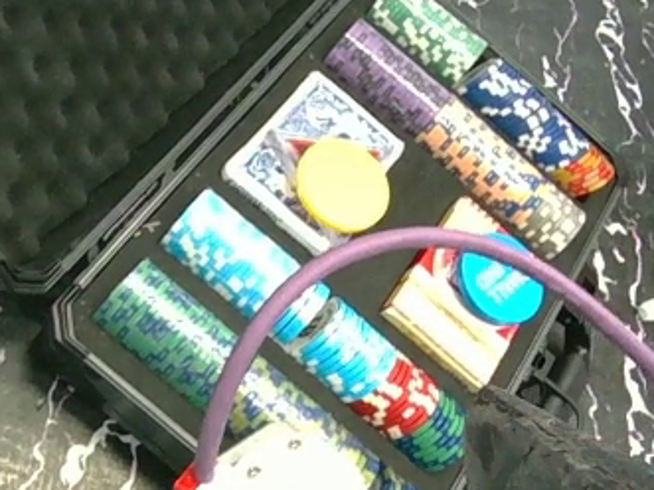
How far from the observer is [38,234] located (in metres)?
0.383

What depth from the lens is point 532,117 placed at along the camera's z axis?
0.529 metres

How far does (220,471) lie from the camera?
0.991ft

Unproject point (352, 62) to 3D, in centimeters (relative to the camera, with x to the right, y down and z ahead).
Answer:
(1.3, -10.1, 48.9)

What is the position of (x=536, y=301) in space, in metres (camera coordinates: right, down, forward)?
(0.107, 0.030, 0.460)

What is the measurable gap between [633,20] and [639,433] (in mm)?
341

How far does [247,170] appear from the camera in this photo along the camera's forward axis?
0.434m

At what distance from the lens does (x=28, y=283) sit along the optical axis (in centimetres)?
35.9

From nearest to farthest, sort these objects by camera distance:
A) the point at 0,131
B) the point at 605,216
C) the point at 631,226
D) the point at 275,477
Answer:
the point at 275,477
the point at 0,131
the point at 605,216
the point at 631,226

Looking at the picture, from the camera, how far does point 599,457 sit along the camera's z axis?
11.0 centimetres

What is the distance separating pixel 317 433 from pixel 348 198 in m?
0.119

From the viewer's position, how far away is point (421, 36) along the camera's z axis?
0.519 meters

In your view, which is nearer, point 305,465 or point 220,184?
point 305,465

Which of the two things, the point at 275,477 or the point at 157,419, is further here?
the point at 157,419

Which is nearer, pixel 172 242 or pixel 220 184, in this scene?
pixel 172 242

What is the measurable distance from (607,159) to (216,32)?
0.261 m

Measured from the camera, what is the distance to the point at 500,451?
0.132 meters

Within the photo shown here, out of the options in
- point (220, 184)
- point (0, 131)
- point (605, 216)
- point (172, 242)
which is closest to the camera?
point (0, 131)

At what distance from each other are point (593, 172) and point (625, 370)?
0.133m

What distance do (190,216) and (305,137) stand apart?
0.281ft

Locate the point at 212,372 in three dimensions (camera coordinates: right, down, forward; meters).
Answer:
(-0.051, 0.057, 0.374)

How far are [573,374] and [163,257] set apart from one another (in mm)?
264

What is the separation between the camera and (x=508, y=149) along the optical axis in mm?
504
